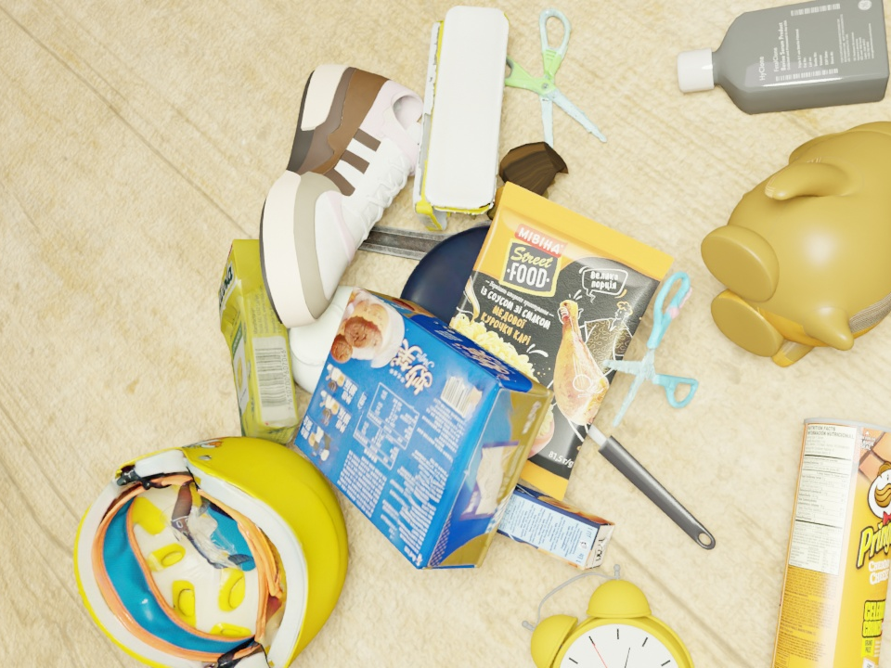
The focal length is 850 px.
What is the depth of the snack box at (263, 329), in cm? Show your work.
Endpoints: (236, 239), (278, 443)
Real size ≈ 19.3 cm
Size in the image = √((278 - 236)² + (443 - 239)²) = 208 px
Distance from the camera = focal length · real size / size in the image = 850 · 19.3 / 208 = 78.9 cm
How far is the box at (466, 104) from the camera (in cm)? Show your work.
Endpoints: (464, 5), (443, 230)
Real size ≈ 21.5 cm
Size in the image = √((464 - 443)² + (230 - 5)²) = 226 px
Distance from the camera = focal length · real size / size in the image = 850 · 21.5 / 226 = 80.9 cm
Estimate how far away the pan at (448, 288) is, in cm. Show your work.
Endpoints: (407, 281), (715, 542)
Real size ≈ 34.9 cm
Size in the image = √((715 - 407)² + (542 - 281)²) = 404 px
Distance from the camera = focal length · real size / size in the image = 850 · 34.9 / 404 = 73.4 cm
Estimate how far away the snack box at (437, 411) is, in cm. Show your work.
Endpoints: (495, 356), (410, 562)
Real size ≈ 18.3 cm
Size in the image = √((495 - 410)² + (562 - 356)²) = 223 px
Distance from the camera = focal length · real size / size in the image = 850 · 18.3 / 223 = 69.8 cm
